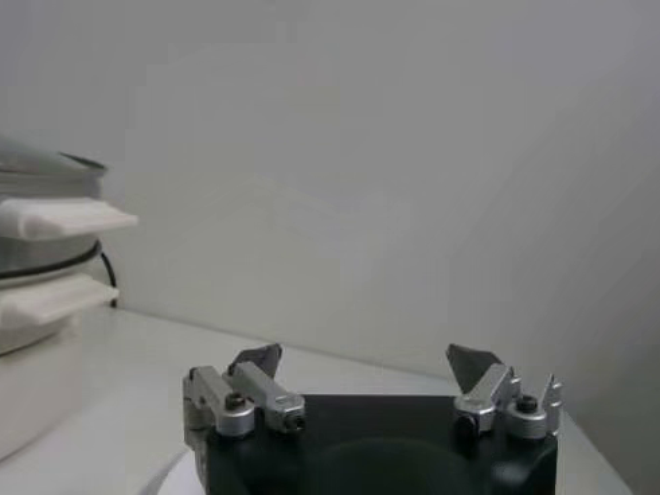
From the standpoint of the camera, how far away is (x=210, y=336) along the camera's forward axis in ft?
2.055

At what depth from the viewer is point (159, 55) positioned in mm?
612

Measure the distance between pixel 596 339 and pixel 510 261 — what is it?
163mm

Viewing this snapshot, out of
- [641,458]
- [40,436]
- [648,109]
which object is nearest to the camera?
[40,436]

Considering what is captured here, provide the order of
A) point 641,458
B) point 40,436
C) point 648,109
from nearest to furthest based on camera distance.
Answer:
1. point 40,436
2. point 648,109
3. point 641,458

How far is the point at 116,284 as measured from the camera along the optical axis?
0.669 meters

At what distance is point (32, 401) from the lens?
33.4cm

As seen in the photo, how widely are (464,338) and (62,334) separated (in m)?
0.480

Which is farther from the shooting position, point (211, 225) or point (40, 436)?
point (211, 225)

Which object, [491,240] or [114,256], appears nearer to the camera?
[491,240]

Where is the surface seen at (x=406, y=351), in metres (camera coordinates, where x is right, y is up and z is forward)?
(0.110, -0.149, 0.626)

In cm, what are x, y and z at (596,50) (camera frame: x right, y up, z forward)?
(33.0, 24.4, 53.1)

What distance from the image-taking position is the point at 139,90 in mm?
623

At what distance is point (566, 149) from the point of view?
0.554 m

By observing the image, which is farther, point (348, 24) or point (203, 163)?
point (203, 163)

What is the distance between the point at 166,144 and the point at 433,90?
14.78 inches

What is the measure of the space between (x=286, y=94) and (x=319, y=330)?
1.083 feet

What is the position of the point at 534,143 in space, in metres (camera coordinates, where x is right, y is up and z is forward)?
(0.264, 0.135, 0.558)

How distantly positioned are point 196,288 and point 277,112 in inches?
10.97

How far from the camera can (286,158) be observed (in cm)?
60.8

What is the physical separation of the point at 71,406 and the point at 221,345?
0.224 meters

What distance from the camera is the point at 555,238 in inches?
22.58

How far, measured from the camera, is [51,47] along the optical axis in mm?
631
